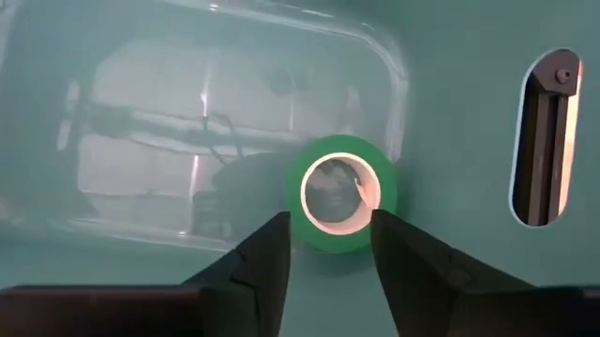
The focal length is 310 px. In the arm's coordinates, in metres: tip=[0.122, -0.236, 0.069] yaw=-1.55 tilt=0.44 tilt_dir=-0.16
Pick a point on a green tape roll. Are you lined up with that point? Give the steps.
Green tape roll: at (342, 191)
Where the gripper would land: (313, 212)
Offset right in the image ~ 0.020 m
Offset up in the image ~ 0.012 m
Image right, in the arm's axes = (cos(yaw), sin(yaw)) = (cos(-1.55), sin(-1.55)) = (0.021, -1.000)
Image up, in the arm's axes = (-sin(yaw), cos(yaw)) = (1.000, 0.021)
Move = offset right * image right + offset up * image up = 0.020 * (0.021, -1.000) + 0.012 * (1.000, 0.021) = (0.012, -0.020) m
Target = tip + move = (0.122, -0.236) + (0.012, -0.020) = (0.134, -0.256) m
Length of the move = sqrt(0.012**2 + (-0.020)**2) = 0.023 m
Lined up (within 0.02 m)? 0.023 >= 0.02, so no
